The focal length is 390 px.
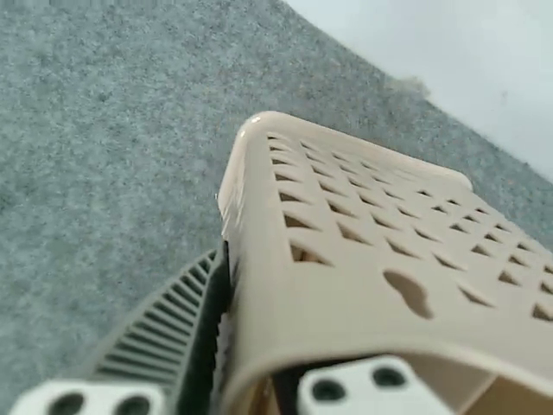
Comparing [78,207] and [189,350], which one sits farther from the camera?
[78,207]

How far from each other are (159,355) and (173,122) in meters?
0.181

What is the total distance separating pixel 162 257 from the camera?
8.85 inches

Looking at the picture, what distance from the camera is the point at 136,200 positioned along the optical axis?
0.742 feet

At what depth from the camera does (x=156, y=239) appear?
8.85 inches

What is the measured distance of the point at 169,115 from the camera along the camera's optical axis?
0.236m

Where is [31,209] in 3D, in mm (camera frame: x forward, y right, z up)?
(213, -127, -2)

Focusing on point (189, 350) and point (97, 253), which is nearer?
point (189, 350)

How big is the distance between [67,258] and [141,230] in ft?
0.133

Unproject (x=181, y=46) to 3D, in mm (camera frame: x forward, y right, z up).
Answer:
(239, -52, 97)

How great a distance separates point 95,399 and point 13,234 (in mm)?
178

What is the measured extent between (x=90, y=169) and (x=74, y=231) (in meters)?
0.035

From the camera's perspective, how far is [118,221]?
0.222 m

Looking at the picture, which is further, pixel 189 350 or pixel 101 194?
pixel 101 194

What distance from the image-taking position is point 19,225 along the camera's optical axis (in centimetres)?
21.0

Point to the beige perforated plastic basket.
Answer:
(371,233)

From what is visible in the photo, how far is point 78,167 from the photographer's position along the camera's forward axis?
22.1 cm

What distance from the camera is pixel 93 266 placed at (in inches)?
8.55
